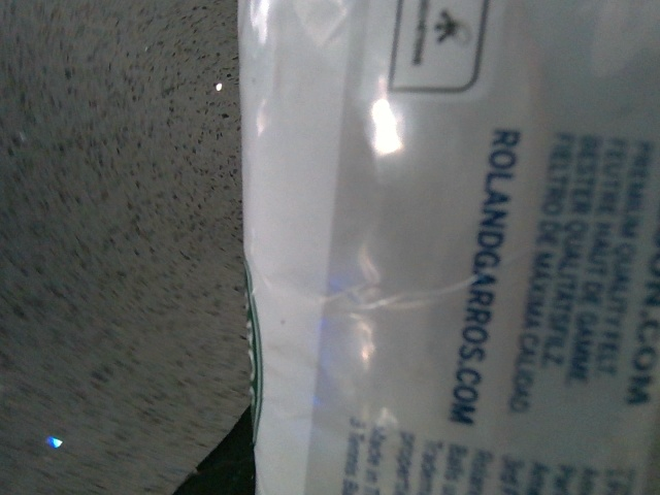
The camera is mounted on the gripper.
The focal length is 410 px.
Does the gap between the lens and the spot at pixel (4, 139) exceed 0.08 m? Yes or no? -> yes
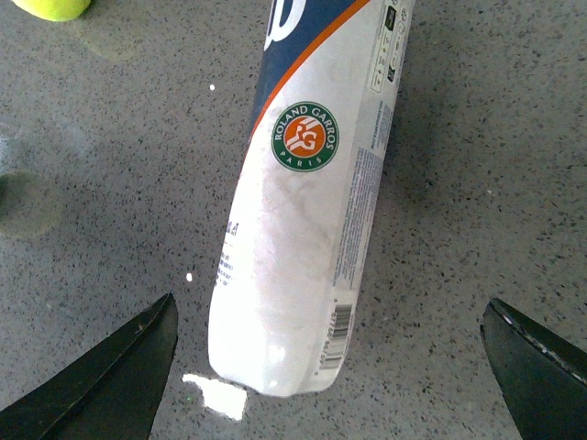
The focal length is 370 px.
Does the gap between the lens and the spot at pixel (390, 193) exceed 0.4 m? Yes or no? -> no
